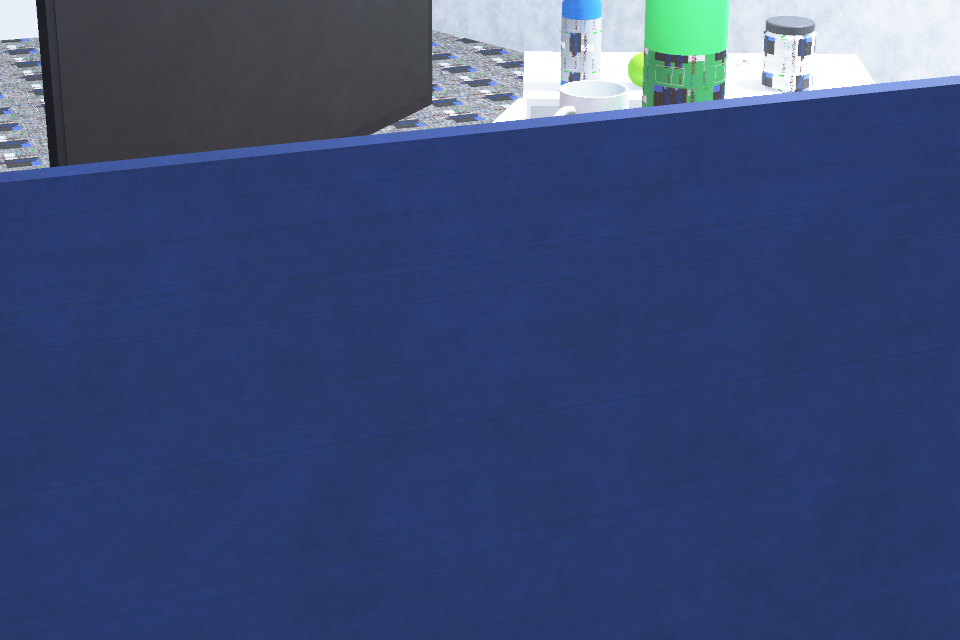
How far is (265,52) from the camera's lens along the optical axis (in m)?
1.549

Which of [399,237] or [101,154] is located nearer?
[399,237]

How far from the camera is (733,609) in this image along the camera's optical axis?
4.542 ft

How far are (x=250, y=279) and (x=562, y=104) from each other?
99.6 centimetres

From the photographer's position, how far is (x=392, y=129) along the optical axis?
16.722 ft

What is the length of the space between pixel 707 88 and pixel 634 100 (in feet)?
3.272

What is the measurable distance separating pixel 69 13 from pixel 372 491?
15.58 inches

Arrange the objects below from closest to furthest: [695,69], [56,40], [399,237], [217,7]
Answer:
[399,237], [56,40], [217,7], [695,69]

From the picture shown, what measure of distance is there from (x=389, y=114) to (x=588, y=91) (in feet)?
1.473

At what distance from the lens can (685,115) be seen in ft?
4.027

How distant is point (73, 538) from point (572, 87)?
1100 mm

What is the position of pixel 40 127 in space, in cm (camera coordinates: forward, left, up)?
(510.6, 117.9, 51.6)

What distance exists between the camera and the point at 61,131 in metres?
1.332

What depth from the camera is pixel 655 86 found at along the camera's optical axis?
2.006 meters

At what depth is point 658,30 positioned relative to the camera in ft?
6.507

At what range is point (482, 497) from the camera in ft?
4.178

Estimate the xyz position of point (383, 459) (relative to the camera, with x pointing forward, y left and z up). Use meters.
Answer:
(1.236, 0.063, -0.091)

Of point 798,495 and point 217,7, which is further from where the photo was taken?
point 217,7

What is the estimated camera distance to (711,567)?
136.4 cm

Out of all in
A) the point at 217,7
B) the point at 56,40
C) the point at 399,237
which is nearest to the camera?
the point at 399,237

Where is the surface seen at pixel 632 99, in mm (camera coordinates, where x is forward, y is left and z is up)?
(2989, -239, 346)

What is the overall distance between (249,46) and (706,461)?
508 mm

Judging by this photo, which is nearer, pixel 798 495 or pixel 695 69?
pixel 798 495
